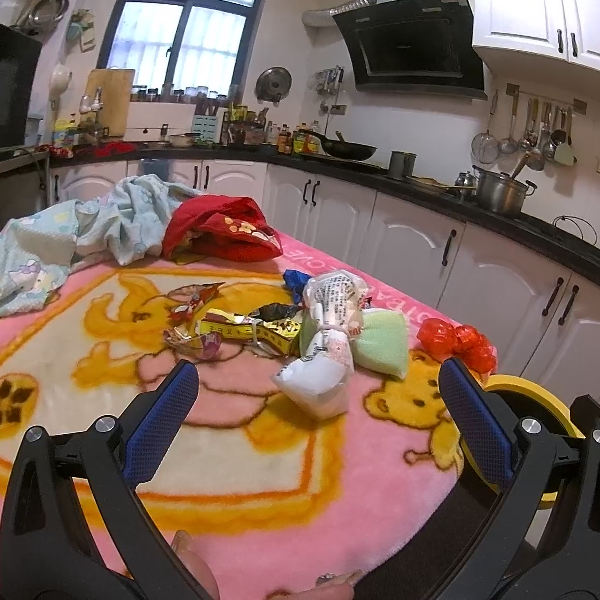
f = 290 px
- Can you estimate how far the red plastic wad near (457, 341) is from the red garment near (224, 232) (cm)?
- 41.6cm.
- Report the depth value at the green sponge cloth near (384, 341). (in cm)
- 33.6cm.
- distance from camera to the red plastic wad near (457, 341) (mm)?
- 370mm.
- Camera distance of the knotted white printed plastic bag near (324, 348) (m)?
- 0.261m.
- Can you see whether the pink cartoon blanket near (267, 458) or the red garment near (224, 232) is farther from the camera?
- The red garment.
